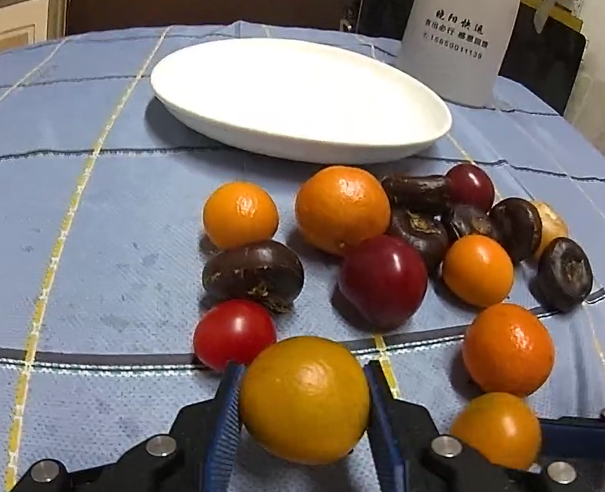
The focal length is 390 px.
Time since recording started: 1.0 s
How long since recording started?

It has been 1.0 s since recording started.

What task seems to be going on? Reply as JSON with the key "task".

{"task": "picking up a piece of fruit"}

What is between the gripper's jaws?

A round yellow-orange fruit is between the gripper's jaws.

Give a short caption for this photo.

Gripper among produce on a blue tablecloth

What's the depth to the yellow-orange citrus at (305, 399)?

approx. 0.091m

